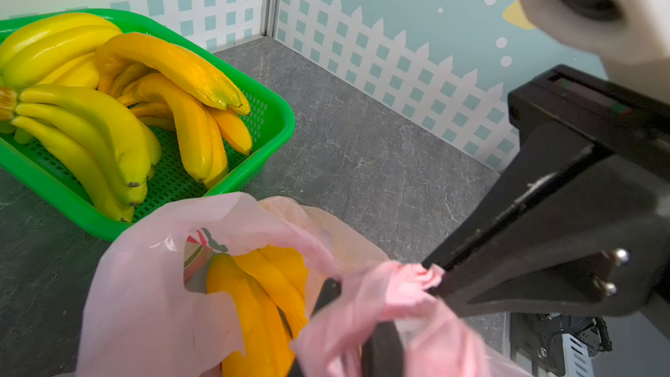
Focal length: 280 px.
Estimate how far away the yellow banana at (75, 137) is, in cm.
31.1
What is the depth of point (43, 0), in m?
0.390
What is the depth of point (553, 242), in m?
0.089
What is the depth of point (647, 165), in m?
0.085
